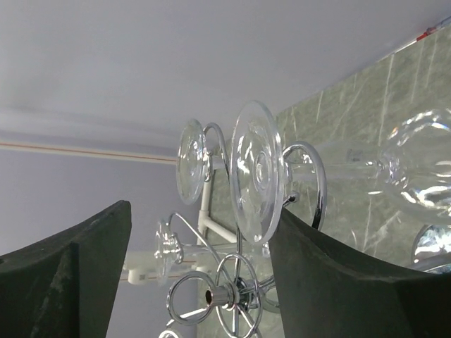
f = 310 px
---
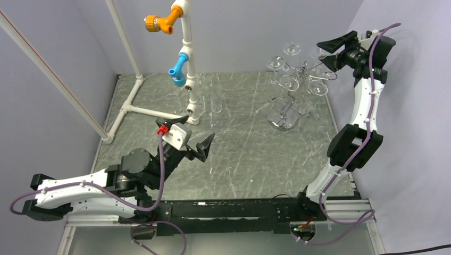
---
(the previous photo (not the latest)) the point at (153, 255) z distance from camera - 22.8in.
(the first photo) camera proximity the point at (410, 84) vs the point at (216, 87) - The point at (410, 84).
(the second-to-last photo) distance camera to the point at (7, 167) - 35.6in.
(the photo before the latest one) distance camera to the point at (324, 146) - 23.4in.
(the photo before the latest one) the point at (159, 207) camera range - 43.1in.
